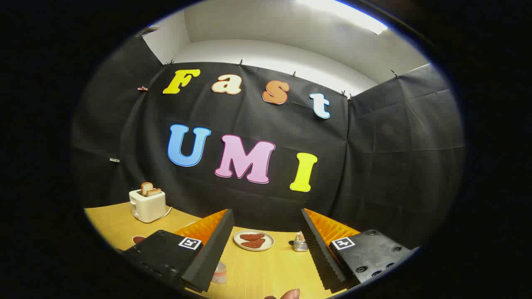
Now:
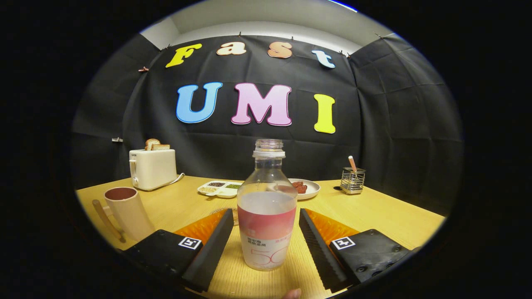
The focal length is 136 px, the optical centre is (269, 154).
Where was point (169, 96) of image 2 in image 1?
[162, 130]
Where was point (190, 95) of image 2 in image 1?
[181, 136]
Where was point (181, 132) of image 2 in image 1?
[171, 170]
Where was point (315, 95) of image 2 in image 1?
[298, 154]
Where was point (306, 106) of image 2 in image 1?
[286, 165]
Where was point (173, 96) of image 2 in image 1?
[166, 131]
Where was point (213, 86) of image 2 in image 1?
[202, 132]
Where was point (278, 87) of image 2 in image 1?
[262, 144]
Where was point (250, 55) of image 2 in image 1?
[244, 96]
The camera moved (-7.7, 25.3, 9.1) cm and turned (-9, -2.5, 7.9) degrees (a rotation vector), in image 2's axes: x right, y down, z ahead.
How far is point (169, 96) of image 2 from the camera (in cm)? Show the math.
In image 1: (162, 130)
Lens distortion: too large to triangulate
Depth by eye ≈ 67.8 cm
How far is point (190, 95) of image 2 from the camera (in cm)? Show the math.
In image 1: (181, 136)
Lens distortion: too large to triangulate
Depth by eye ≈ 69.2 cm
